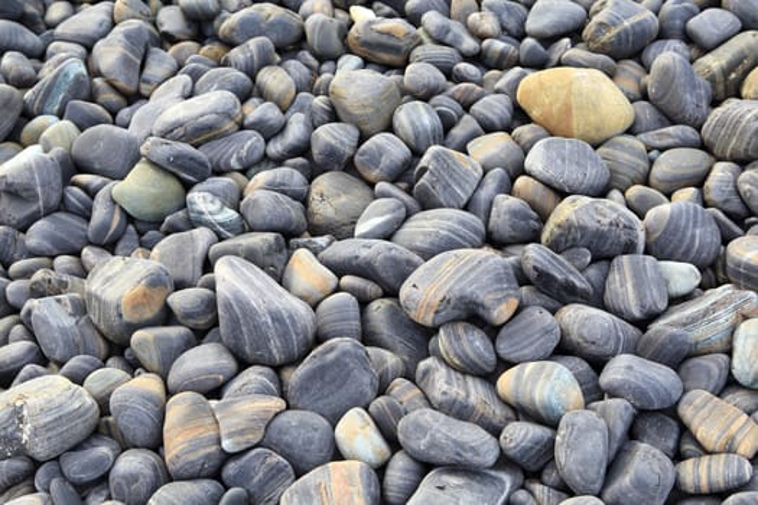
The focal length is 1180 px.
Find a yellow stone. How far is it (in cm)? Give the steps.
Position in the image: (575, 103)
Edge pixels: (519, 88), (633, 119)
Span in the image = √((633 − 519)² + (119 − 88)²) = 118 px
True span ≈ 9.5 cm
Depth = focal length × true span / span in the image = 1180 × 9.5 / 118 = 95.0 cm
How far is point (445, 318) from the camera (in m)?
0.81
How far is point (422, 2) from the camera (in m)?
1.07
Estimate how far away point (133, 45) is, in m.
1.04
